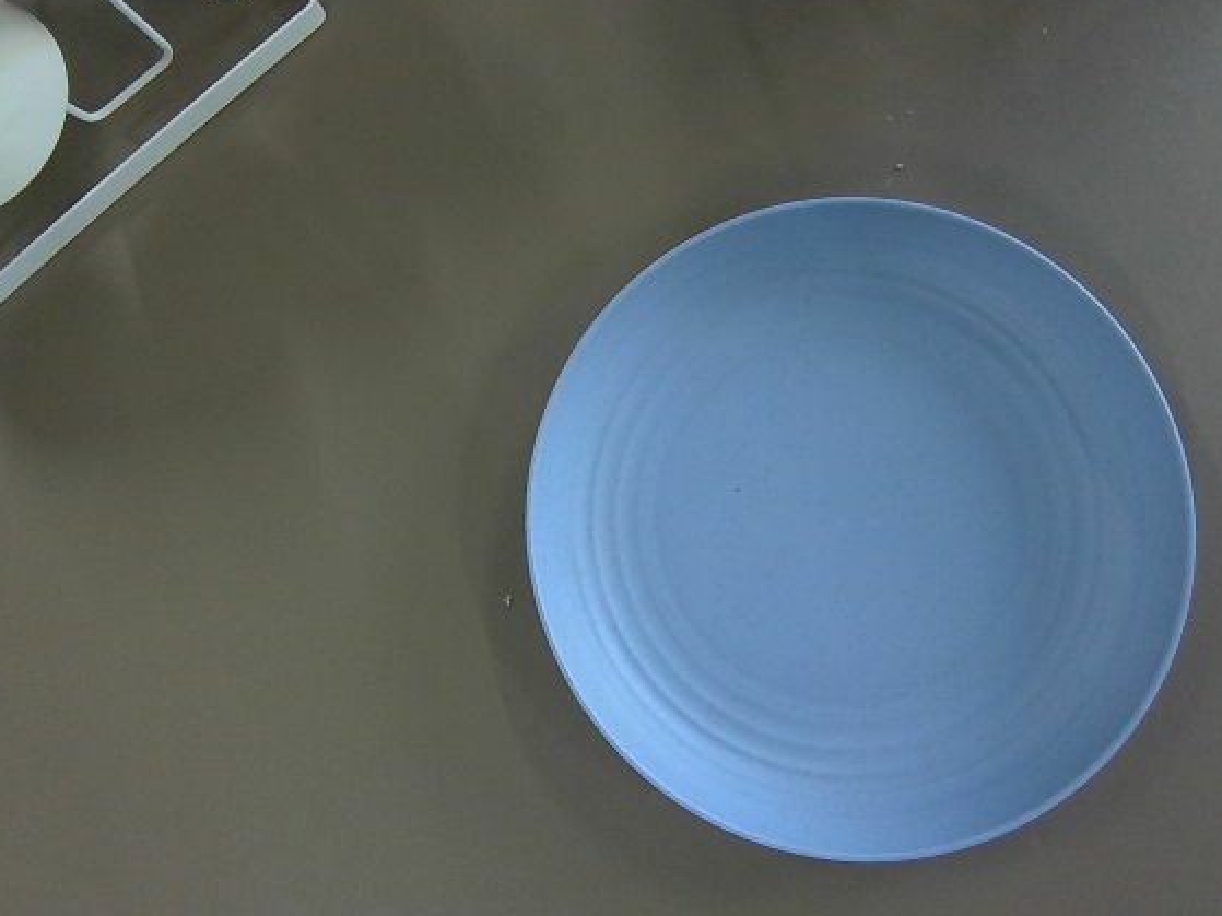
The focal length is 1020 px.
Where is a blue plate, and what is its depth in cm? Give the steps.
Pixel: (860, 495)
Edge pixels: (527, 530), (1192, 530)
Span in the image = 1192 - 527 = 665 px
Physical span: about 22.7 cm
Depth = focal length * physical span / span in the image = 1020 * 22.7 / 665 = 34.8 cm
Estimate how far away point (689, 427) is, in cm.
37.9
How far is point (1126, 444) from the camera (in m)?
0.354
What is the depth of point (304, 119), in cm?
41.1
